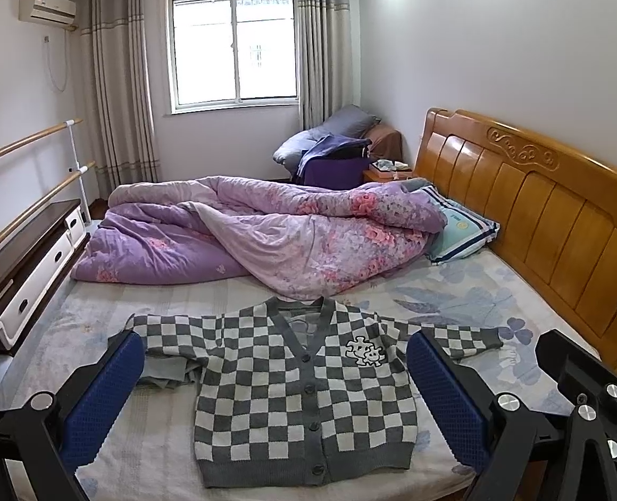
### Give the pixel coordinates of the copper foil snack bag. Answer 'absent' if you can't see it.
absent

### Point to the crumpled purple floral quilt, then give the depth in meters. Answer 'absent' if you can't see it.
266,239, 1.3 meters

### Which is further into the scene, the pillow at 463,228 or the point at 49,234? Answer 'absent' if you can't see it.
The point at 49,234, by depth.

